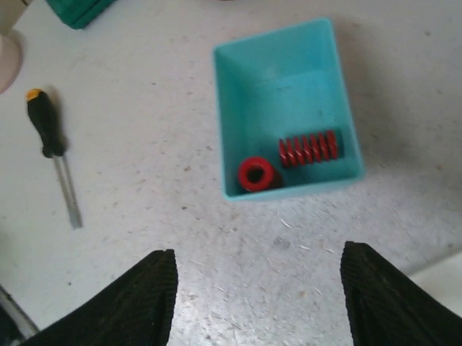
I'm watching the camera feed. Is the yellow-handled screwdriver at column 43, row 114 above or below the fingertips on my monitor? above
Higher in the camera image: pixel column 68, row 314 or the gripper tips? the gripper tips
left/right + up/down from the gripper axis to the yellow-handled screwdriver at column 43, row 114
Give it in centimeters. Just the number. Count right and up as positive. -27, -5
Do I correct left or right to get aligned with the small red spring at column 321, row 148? right
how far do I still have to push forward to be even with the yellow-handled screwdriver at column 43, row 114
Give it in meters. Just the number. 0.29
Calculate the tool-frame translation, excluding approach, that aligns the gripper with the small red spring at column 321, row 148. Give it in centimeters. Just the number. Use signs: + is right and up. 6, -5
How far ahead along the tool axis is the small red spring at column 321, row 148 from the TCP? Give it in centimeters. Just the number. 18
